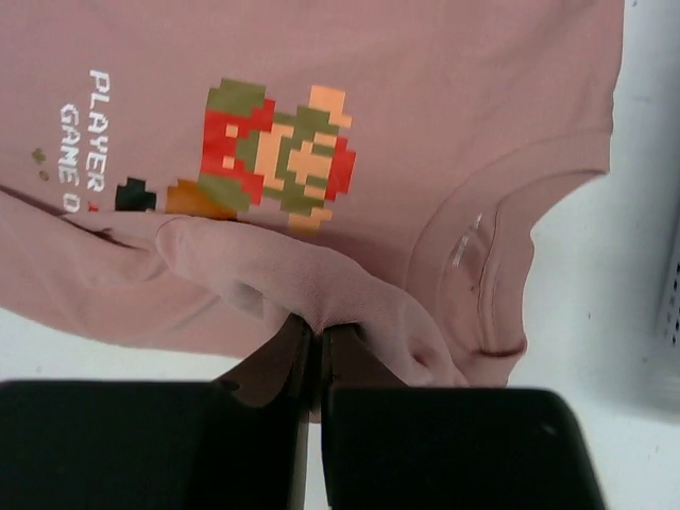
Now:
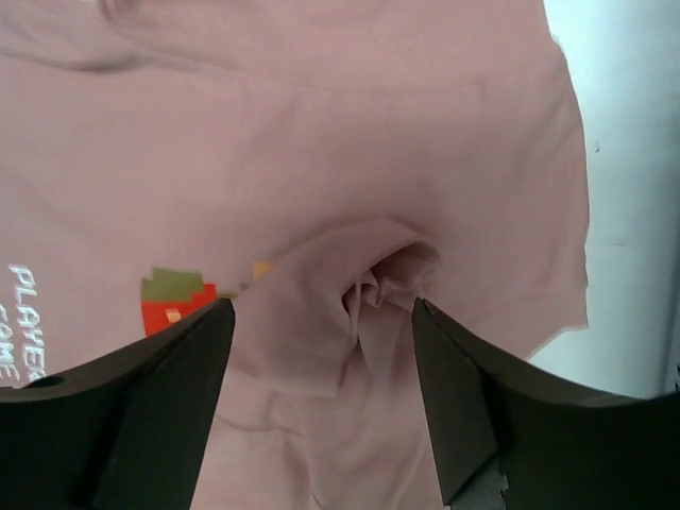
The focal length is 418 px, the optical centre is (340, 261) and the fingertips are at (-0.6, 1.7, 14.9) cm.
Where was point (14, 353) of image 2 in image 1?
[78, 157]
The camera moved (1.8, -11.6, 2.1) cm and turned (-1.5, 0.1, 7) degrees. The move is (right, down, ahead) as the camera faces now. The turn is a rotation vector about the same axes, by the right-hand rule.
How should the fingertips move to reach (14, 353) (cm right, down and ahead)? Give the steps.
In image 1: (78, 157)
Lens distortion: small
With the camera's turn undone = (78, 157) rotated by (1.5, -0.1, -7) degrees = (64, 178)
Parallax in y = 178 − 353 = -175 px
Pixels from centre = 178 − 261 = -83 px
Depth = (focal length × move down − pixels from centre × move ahead) / parallax = (418 × (-11.6) − (-83) × 2.1) / (-175) = (-4848.8 − (-174.3)) / (-175) = -4674.5 / (-175) = 26.7 cm
Right of the camera ≈ -21.2 cm
Down from the camera ≈ 6.0 cm
From the fingertips = (right, down, depth) − fingertips = (-21.2, 6.0, 26.7) − (-0.6, 1.7, 14.9) = (-20.6, 4.3, 11.8) cm
Is that point where the fingertips would close? no
